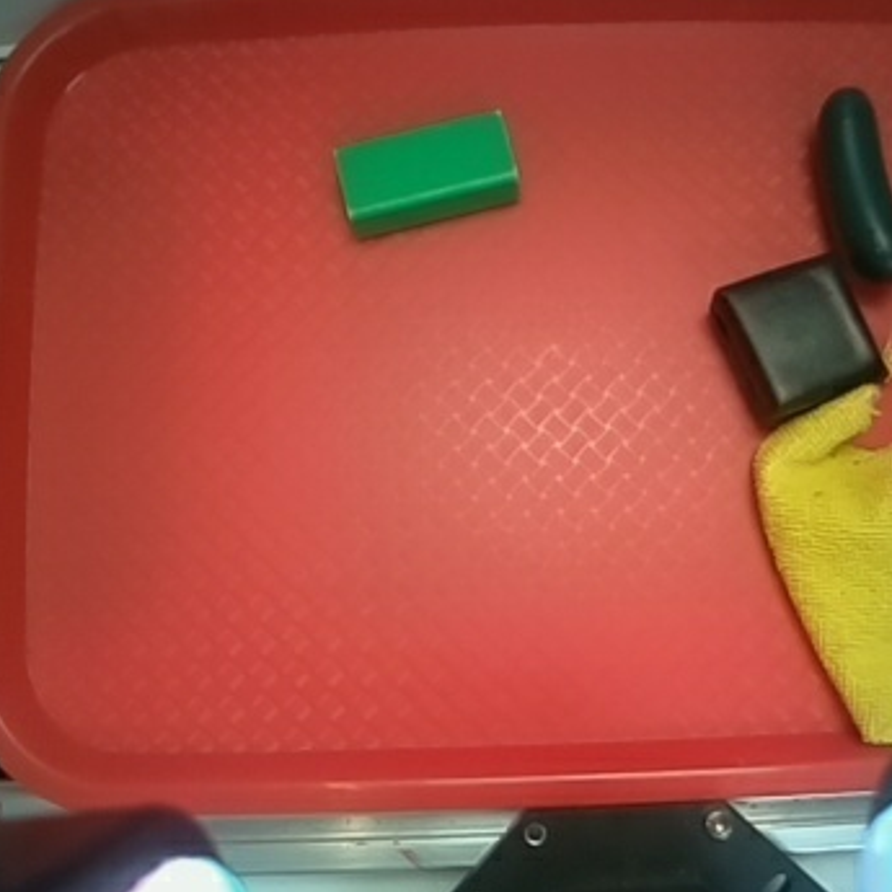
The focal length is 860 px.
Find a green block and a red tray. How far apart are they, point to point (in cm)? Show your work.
Green block: at (427, 174), depth ≈ 29.7 cm
Red tray: at (24, 448), depth ≈ 29.6 cm
Gap across the image ≈ 17.3 cm
Depth gap = 29.7 − 29.6 = 0.1 cm
Total distance = √(gap across the image² + depth gap²) = √(17.3² + 0.1²) = 17.3 cm
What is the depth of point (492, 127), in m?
0.299
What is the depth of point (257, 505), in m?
0.297
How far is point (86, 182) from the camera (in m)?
0.305
